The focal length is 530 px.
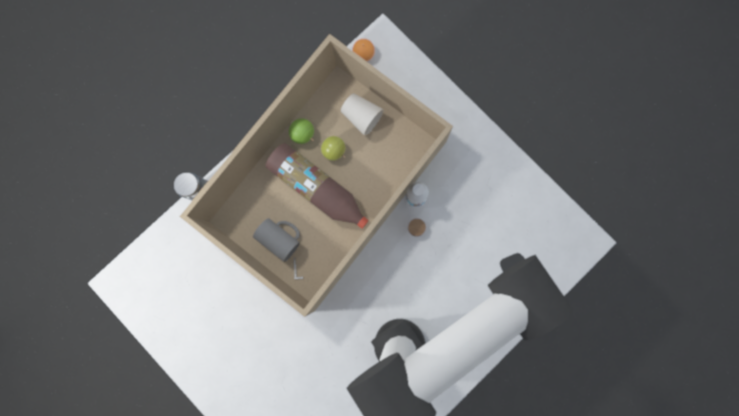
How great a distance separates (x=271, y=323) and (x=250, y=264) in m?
0.21

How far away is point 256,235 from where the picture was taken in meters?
1.43

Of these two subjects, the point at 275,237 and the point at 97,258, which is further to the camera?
the point at 97,258

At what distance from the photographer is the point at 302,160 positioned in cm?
144.2

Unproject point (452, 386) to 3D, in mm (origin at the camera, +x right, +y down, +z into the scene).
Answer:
(224, 481, 1433)

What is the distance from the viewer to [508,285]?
919 mm

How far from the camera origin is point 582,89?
2.14 metres

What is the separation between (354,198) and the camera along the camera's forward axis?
1.50m

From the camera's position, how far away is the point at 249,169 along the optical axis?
1.50m

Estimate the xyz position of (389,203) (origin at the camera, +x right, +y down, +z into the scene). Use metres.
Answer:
(0.049, -0.012, 1.326)

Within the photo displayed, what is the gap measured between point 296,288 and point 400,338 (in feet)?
1.15

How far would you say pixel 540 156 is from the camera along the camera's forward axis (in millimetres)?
2117

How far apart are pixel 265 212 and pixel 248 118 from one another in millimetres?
802

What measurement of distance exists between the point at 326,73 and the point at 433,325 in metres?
0.76

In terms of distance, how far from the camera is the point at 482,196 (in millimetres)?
1488

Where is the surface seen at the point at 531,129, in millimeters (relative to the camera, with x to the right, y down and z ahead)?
(655, -315, 2131)

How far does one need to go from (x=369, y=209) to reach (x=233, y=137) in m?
0.92

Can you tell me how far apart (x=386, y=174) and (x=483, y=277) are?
39.2 cm

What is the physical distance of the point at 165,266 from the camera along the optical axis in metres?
1.50
